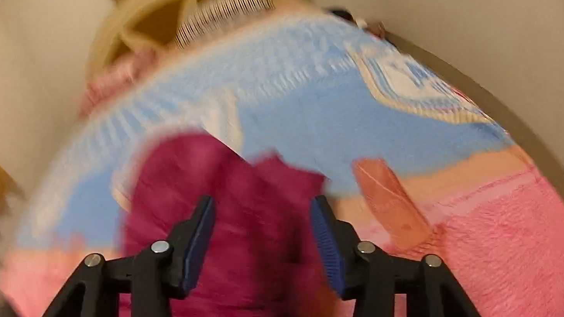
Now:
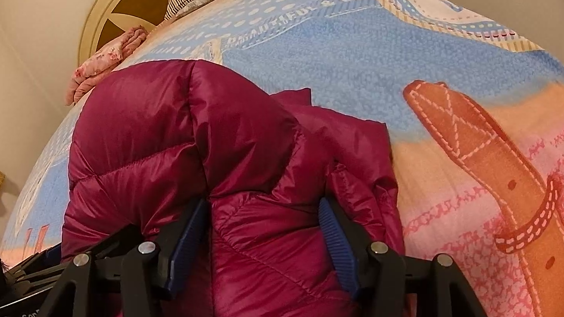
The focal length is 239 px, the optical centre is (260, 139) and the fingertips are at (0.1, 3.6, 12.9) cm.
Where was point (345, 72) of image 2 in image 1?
[319, 142]
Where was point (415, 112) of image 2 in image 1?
[355, 178]
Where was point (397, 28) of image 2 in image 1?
[367, 103]
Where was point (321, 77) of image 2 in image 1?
[303, 144]
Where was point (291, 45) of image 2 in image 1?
[286, 110]
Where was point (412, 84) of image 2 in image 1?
[358, 159]
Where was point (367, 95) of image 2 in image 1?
[329, 161]
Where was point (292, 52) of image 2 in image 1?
[286, 118]
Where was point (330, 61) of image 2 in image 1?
[311, 131]
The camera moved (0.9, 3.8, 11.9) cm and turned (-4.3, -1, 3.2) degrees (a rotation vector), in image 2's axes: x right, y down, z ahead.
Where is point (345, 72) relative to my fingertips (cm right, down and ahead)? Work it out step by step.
In image 1: (319, 142)
Lens distortion: too large to triangulate
Depth ≈ 20.7 cm
Right of the camera ≈ 7.9 cm
Down from the camera ≈ -6.3 cm
Offset = (right, down, depth) - fingertips = (7.9, -6.3, 20.7) - (0.1, 3.6, 12.9) = (7.8, -9.9, 7.8) cm
Would the fingertips close on that exact spot? no
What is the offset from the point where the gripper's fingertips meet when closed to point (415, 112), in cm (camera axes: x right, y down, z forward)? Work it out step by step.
In image 1: (355, 178)
Lens distortion: too large to triangulate
Depth ≈ 14.1 cm
Right of the camera ≈ 10.8 cm
Down from the camera ≈ -1.9 cm
Offset = (right, down, depth) - fingertips = (10.8, -1.9, 14.1) - (0.1, 3.6, 12.9) = (10.7, -5.5, 1.2) cm
Would the fingertips close on that exact spot? no
